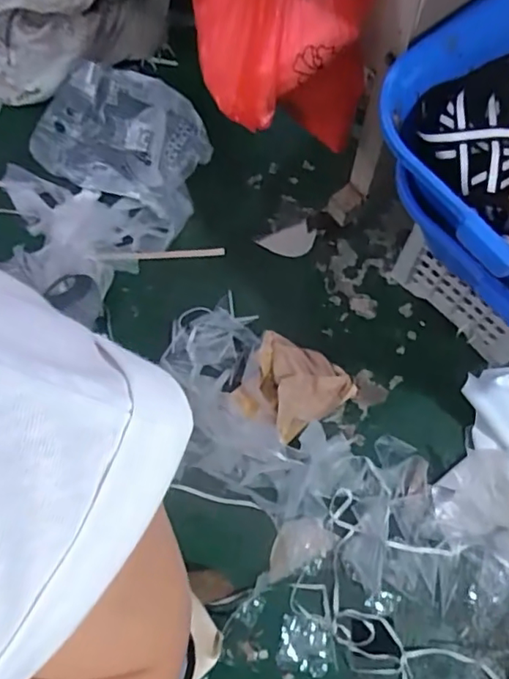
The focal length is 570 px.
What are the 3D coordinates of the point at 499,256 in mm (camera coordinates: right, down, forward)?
(282, -92, 640)

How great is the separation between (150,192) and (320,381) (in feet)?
1.694

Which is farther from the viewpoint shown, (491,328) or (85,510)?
(491,328)

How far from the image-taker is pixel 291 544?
0.995m

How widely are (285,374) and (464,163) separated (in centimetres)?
49.8

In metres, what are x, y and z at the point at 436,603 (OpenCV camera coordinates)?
(0.324, 0.468, 0.960)

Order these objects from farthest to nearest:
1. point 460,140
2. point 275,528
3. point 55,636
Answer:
point 275,528
point 460,140
point 55,636

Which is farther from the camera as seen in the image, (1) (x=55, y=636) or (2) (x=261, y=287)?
(2) (x=261, y=287)

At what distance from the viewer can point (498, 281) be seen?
2.364 ft

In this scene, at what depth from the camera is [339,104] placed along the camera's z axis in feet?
2.743

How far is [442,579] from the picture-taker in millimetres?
968

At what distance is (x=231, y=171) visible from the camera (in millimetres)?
1249

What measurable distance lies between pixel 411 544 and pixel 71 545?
92.0 cm

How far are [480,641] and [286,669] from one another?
0.340 metres

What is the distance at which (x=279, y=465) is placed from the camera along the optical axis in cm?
101.0

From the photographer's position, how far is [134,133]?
1221 millimetres

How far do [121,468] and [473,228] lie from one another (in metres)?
0.586

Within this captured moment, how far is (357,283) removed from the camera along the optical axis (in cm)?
117.7

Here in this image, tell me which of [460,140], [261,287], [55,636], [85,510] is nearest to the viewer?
[85,510]

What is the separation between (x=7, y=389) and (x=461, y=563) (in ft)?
3.317

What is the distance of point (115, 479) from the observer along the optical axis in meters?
0.176

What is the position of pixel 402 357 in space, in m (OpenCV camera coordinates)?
(0.300, 0.040, 1.122)

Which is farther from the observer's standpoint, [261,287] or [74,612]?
[261,287]
